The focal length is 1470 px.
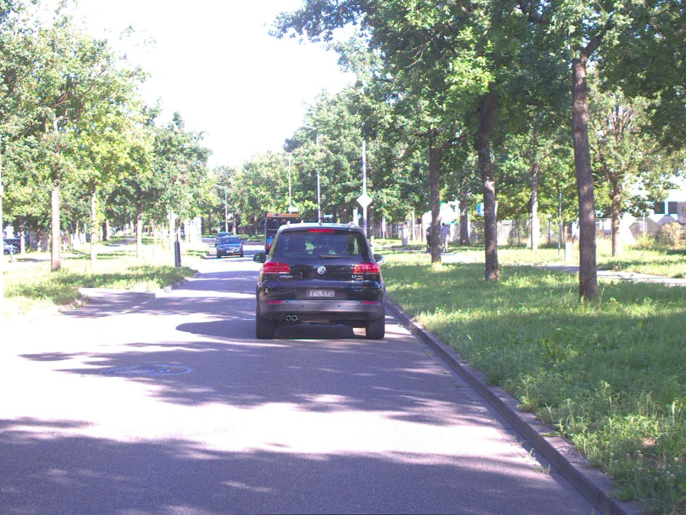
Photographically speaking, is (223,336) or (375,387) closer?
(375,387)

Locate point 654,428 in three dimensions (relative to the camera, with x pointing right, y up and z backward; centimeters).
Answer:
(203, -110, -958)

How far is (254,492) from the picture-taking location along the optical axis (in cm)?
875

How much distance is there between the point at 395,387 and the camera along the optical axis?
48.2 ft

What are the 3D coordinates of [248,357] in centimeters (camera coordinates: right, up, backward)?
(-117, -122, -1811)

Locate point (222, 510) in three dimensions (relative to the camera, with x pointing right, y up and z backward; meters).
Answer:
(-0.67, -1.40, -8.19)

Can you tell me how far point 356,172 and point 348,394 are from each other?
61.9 meters

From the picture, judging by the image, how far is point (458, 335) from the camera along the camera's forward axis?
19122mm

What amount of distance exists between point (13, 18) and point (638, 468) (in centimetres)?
2374

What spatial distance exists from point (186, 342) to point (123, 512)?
12284mm

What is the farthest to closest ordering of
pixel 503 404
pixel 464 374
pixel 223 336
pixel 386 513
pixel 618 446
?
1. pixel 223 336
2. pixel 464 374
3. pixel 503 404
4. pixel 618 446
5. pixel 386 513

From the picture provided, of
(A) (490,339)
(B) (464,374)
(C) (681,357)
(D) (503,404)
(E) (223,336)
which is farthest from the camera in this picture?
(E) (223,336)

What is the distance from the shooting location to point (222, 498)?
335 inches

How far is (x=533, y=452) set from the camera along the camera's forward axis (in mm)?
10420

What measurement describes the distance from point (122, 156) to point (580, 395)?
4756 centimetres

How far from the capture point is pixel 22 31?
91.4 feet

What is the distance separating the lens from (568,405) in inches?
455

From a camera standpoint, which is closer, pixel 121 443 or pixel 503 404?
pixel 121 443

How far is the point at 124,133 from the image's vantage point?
56.2m

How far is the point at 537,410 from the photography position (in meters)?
11.6

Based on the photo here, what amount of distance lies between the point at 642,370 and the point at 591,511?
5.66 meters

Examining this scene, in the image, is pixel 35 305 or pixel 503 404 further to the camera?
pixel 35 305

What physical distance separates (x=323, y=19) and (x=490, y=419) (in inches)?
855
